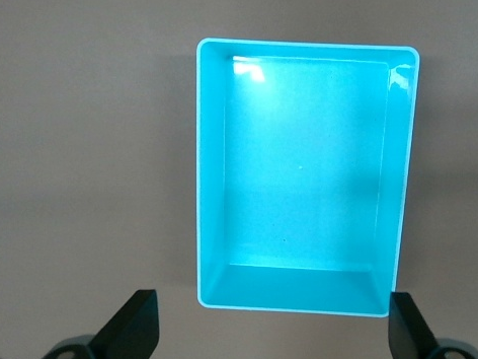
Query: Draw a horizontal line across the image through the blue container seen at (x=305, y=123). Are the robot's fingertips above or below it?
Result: Below
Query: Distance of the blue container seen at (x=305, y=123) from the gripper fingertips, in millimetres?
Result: Around 392 millimetres
